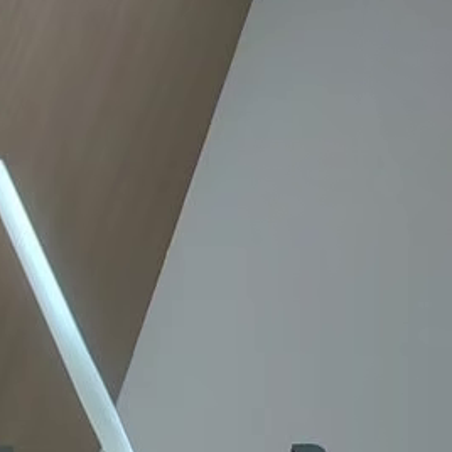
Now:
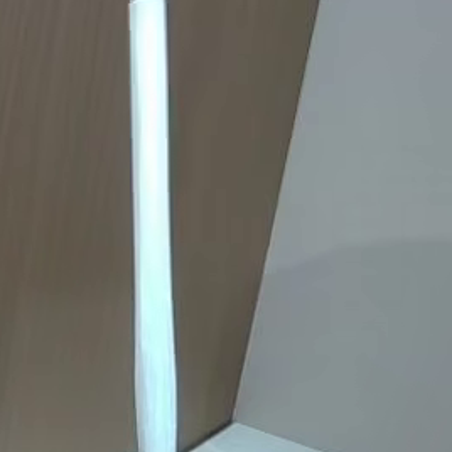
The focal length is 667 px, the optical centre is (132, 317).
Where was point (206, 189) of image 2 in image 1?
[38, 440]
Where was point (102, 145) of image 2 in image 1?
out of view
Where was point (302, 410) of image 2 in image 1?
out of view
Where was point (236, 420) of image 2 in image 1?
out of view
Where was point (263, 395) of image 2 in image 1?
out of view
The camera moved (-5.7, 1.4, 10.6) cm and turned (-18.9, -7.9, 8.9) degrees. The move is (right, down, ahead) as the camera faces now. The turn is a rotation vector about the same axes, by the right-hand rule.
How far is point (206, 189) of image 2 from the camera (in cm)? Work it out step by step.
Match in image 1: (38, 440)
Lens distortion: small
With the camera's turn undone = (38, 440) rotated by (18.9, 7.9, -8.9) degrees = (134, 224)
Disparity in x = 134 - 206 = -72 px
Pixels from centre = 134 - 132 = 2 px
Depth = (focal length * move right - pixels from centre * move ahead) / disparity = (667 * (-5.7) - 2 * 10.6) / (-72) = (-3801.9 - 21.2) / (-72) = -3823.1 / (-72) = 53.1 cm
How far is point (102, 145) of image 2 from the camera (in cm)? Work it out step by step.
Match in image 1: out of view, so can't triangulate
Depth ~ 39.2 cm
